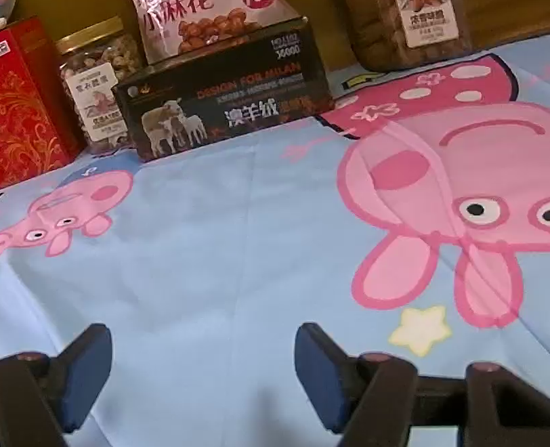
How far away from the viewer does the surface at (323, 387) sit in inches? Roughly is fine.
4in.
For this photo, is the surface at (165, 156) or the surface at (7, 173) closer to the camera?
The surface at (165, 156).
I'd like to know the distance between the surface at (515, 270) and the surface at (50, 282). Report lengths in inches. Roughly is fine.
11in.
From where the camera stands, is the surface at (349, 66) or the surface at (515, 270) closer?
The surface at (515, 270).
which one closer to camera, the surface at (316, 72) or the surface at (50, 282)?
The surface at (50, 282).
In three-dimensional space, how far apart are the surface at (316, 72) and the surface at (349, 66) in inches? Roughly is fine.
7in.
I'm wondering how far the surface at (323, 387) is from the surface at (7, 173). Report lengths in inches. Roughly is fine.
24in.
